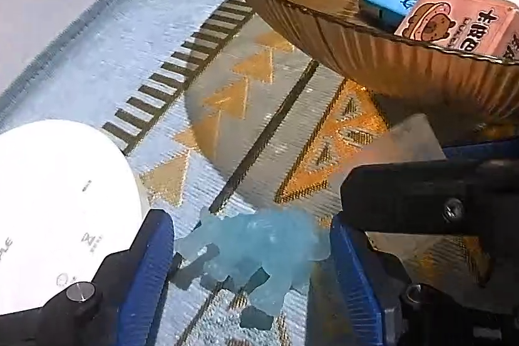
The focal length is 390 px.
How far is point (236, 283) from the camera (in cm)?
12.1
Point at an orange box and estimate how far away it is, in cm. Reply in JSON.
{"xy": [456, 19], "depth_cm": 13.7}
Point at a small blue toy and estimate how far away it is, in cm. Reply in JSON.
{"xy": [278, 239], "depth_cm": 12.2}
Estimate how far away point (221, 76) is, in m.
0.210
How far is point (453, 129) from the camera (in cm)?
15.3
